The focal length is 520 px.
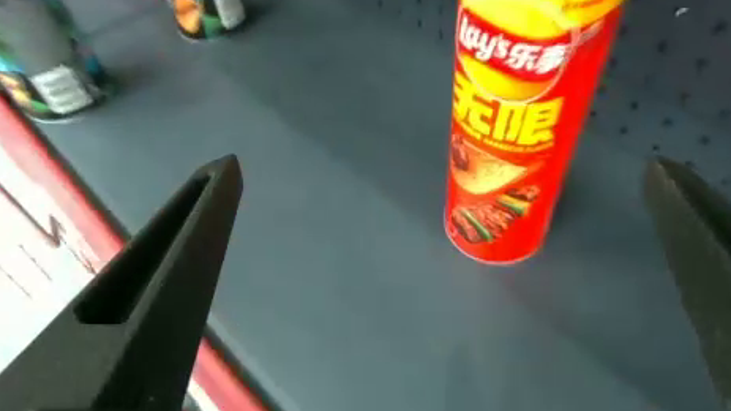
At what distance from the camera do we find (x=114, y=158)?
0.383 m

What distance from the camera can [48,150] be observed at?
404mm

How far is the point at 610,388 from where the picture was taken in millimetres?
267

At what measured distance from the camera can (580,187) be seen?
349mm

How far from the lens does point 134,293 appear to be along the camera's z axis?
0.296 ft

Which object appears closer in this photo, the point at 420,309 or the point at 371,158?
the point at 420,309

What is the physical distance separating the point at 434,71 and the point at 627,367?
0.889 feet

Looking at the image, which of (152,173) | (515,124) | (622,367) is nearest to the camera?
(515,124)

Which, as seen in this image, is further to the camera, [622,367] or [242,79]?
[242,79]

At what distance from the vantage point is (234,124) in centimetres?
40.3

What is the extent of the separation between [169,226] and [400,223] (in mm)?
245

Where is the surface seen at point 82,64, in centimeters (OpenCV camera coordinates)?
(-20.7, -10.4, 39.2)

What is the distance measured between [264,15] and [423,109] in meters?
0.195

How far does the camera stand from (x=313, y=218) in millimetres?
344

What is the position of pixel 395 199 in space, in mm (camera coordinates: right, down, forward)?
(21, -4, 352)

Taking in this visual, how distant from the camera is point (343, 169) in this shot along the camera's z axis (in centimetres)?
37.0

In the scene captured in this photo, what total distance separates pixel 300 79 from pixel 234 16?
0.287 feet

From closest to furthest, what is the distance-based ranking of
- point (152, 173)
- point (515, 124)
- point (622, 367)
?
point (515, 124) → point (622, 367) → point (152, 173)

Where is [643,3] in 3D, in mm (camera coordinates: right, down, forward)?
(177, -128, 315)

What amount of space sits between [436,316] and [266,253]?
0.369ft

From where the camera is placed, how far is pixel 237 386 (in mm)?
278

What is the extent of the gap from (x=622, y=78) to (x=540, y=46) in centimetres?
21.0

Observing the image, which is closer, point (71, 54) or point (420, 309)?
point (420, 309)
